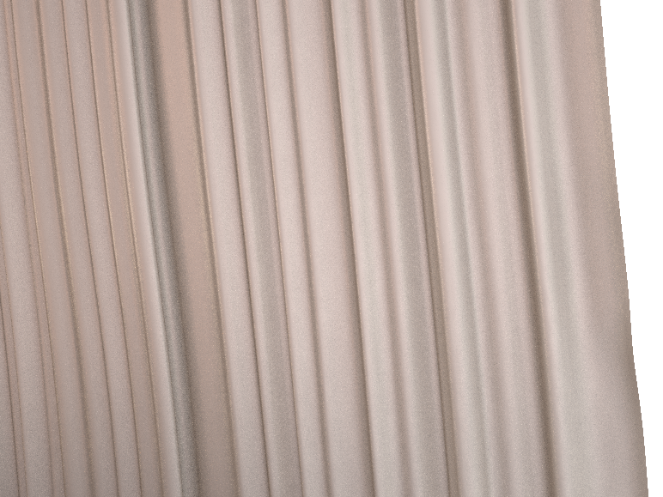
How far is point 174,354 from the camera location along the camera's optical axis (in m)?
1.17

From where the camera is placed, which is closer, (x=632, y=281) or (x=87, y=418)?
(x=87, y=418)

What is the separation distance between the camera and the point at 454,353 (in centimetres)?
86

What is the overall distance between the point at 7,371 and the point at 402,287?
0.88 metres

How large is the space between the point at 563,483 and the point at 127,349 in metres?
0.69

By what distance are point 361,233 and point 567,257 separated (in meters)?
0.24

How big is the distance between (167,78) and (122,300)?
353 mm

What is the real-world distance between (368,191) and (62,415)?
2.36 feet

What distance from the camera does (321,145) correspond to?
3.13 ft

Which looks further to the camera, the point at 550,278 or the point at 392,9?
the point at 392,9

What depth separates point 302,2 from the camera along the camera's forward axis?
0.94 m

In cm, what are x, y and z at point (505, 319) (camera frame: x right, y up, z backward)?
(19, -8, -84)

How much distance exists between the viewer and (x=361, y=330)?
926mm

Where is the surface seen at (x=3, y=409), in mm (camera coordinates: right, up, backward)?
(-615, -303, -1417)

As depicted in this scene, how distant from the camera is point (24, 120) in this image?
4.19 ft

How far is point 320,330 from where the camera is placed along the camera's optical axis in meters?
0.96

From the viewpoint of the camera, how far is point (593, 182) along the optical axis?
2.51ft

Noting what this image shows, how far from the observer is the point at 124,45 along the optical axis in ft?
3.67

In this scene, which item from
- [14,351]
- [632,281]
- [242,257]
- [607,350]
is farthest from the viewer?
[632,281]

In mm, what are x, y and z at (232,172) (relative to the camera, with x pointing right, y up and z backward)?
(-138, 105, -1051)

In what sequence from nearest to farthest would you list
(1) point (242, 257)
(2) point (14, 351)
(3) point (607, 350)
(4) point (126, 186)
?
1. (3) point (607, 350)
2. (1) point (242, 257)
3. (4) point (126, 186)
4. (2) point (14, 351)

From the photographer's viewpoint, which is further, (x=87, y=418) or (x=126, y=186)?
(x=87, y=418)

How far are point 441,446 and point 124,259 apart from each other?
567mm
